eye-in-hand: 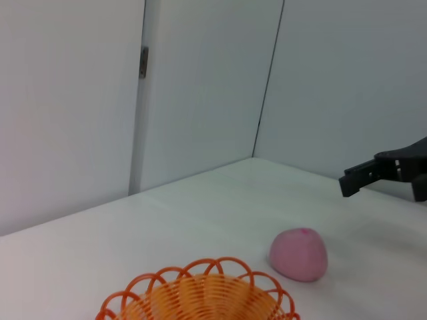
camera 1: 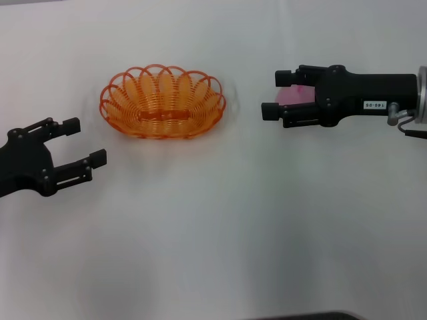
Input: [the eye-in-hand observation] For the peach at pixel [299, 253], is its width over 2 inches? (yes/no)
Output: yes
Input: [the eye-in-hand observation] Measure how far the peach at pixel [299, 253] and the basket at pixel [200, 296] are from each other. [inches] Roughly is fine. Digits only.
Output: 5
